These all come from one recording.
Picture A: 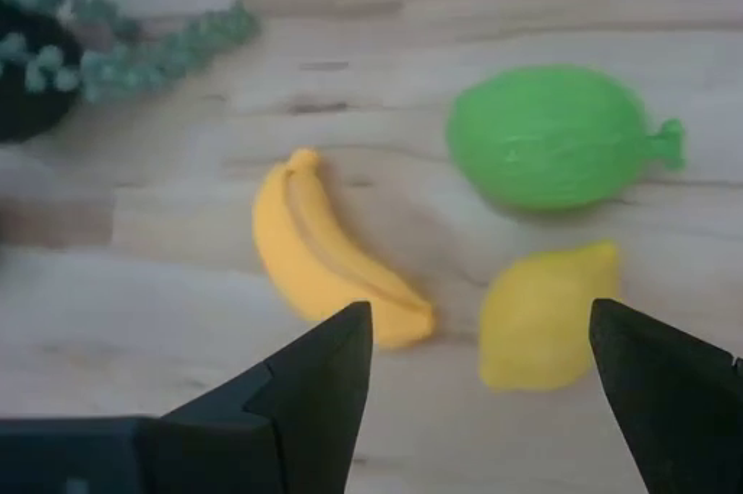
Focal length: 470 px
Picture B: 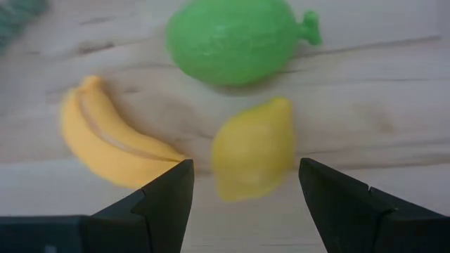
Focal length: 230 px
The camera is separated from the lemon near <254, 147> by 10.9 cm.
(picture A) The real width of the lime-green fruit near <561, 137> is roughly 4.8 cm.
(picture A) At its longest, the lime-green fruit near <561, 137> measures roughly 8.0 cm.
